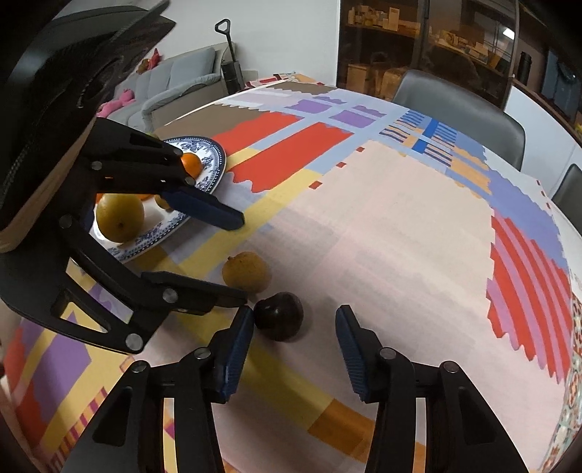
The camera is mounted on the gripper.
[request] What's the grasp width for the dark purple-black fruit seen at <277, 314>?
[A] 27 mm
[B] 47 mm
[reply] [A]
[request] Camera distance of the dark purple-black fruit seen at <277, 314>?
[A] 65 mm
[B] 111 mm
[reply] [B]
